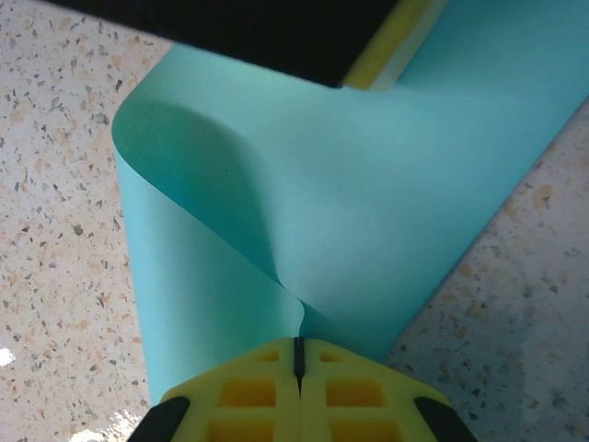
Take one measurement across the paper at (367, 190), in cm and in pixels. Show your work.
Real size ≈ 10.9 cm
Opposite edges: (126, 230), (533, 163)
Apparent size = √((533 - 126)² + (230 - 163)²) = 412 px
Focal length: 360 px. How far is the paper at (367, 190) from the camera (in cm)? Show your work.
Depth = focal length × real size / apparent size = 360 × 10.9 / 412 = 9.5 cm
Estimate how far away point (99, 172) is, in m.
0.11
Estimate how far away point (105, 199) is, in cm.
11.4
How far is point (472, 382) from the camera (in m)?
0.08
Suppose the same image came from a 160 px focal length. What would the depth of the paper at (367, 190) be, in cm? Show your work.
Depth = focal length × real size / apparent size = 160 × 10.9 / 412 = 4.2 cm
